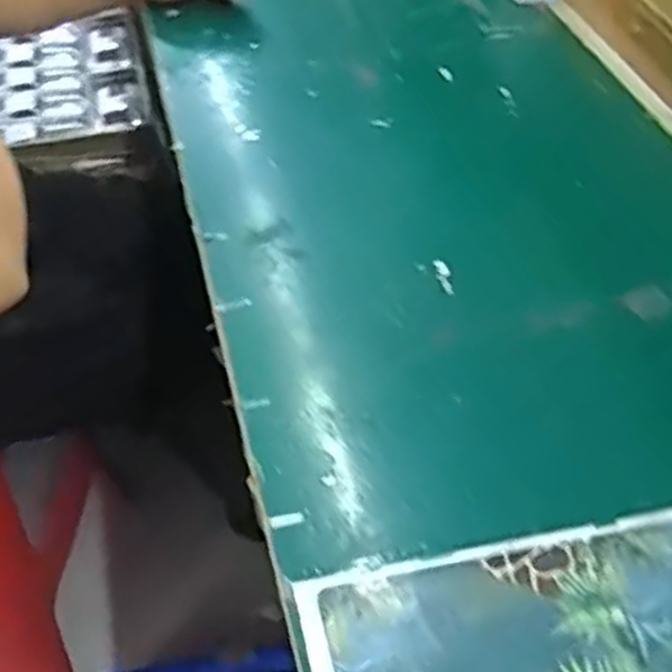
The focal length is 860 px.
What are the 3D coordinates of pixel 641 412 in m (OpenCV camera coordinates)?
(0.182, 0.046, 0.526)

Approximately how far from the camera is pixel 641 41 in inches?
29.99

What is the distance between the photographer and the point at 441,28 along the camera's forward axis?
83.0cm

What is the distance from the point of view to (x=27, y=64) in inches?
44.17

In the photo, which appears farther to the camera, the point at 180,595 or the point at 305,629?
the point at 180,595

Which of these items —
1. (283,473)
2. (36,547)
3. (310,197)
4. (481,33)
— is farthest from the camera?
(36,547)

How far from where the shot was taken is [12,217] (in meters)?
0.52

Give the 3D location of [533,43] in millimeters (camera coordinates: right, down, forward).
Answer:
(189, -281, 827)

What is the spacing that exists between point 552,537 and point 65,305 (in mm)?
498

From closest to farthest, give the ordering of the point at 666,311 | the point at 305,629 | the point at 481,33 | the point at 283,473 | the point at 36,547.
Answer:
the point at 305,629
the point at 283,473
the point at 666,311
the point at 481,33
the point at 36,547

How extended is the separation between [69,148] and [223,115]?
32.4cm

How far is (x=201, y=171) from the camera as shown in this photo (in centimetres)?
67.2

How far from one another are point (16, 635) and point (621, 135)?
3.253 ft

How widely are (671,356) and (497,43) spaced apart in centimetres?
39.5

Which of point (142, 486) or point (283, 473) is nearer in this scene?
point (283, 473)

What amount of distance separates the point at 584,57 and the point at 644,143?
0.15 metres

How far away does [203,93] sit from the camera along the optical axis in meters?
0.75

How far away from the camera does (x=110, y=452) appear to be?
121.5 centimetres

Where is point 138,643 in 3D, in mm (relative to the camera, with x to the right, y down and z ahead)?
(-278, 432, 1204)

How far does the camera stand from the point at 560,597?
1.447 ft

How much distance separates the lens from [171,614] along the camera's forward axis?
1.22 meters

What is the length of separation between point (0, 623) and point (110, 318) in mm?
601

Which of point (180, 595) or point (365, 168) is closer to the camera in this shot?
point (365, 168)
